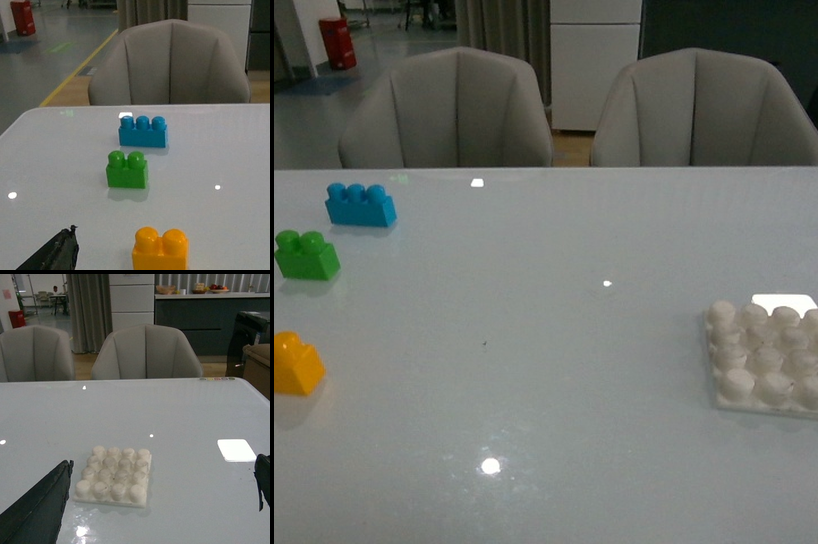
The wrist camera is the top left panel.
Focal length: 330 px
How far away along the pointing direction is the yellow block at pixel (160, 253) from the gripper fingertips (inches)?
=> The yellow block at pixel (160, 253) is 8 inches ahead.
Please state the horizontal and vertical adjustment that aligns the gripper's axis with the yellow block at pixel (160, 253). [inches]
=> Correction is 1 inch to the left and 9 inches down.
